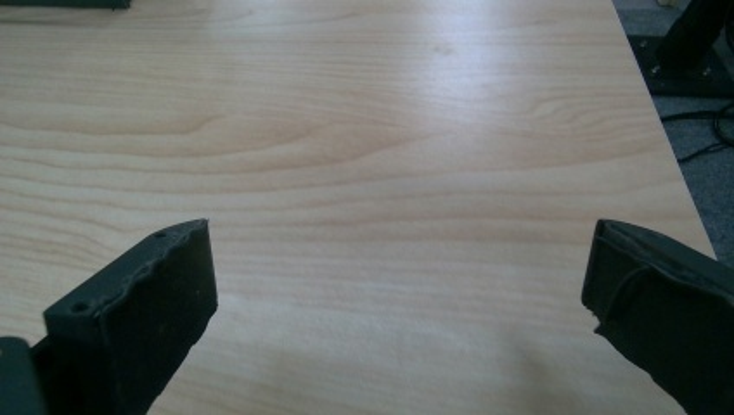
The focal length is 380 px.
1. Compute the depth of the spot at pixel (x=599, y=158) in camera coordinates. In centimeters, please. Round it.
15 cm
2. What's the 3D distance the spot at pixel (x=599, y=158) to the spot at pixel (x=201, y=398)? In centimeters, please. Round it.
17 cm
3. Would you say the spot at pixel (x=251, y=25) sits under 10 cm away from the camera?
no
